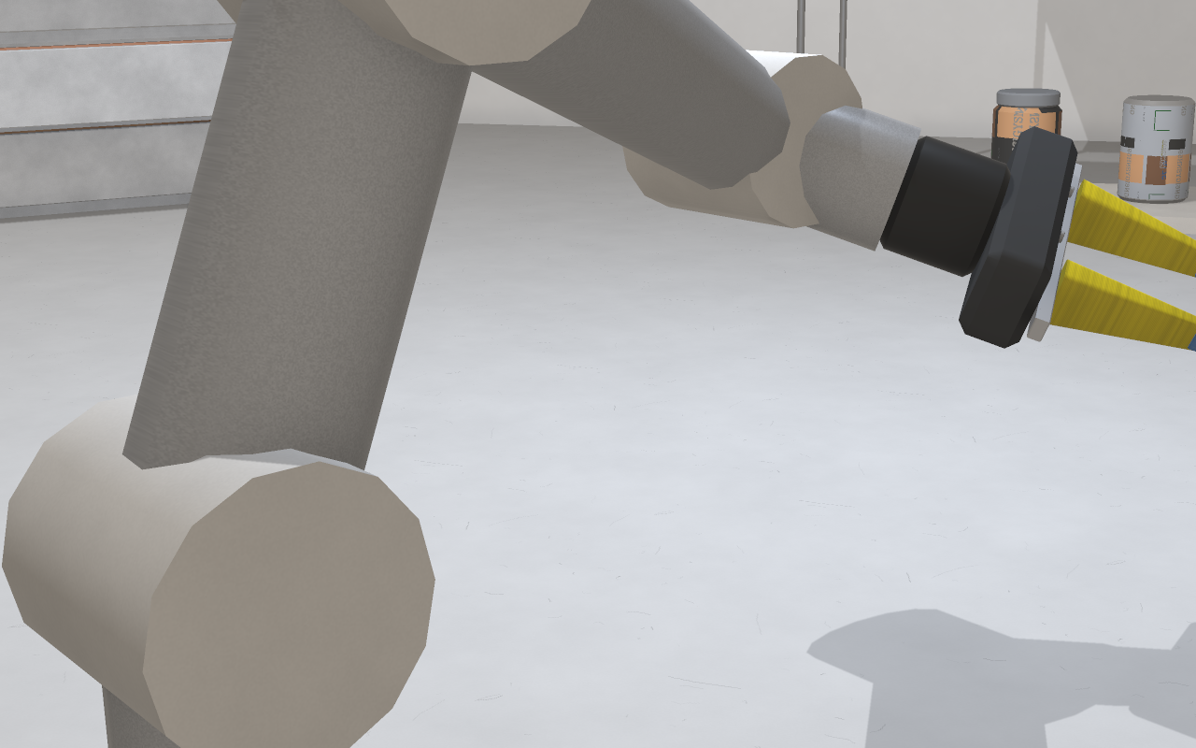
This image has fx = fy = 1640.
In this image, the depth of the spot at pixel x=1160, y=682 is roughly 0.70 m.
The spot at pixel x=835, y=239 is at a depth of 1.69 m.
distance from the spot at pixel x=107, y=525 to the spot at pixel x=1160, y=682 is roughly 0.49 m
